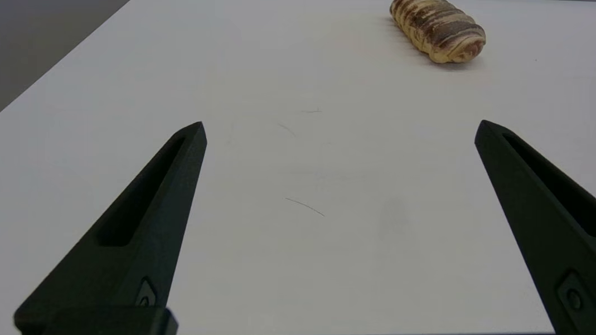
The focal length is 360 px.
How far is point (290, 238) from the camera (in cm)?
22.9
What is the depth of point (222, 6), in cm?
51.5
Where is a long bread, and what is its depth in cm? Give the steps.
Location: (437, 27)
Edge pixels: (417, 50), (453, 5)
Span in the image = sqrt((453 - 417)**2 + (50 - 5)**2) = 58 px
Real span ~ 6.6 cm
Distance = focal length * real span / span in the image = 360 * 6.6 / 58 = 41.0 cm
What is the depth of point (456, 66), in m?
0.407
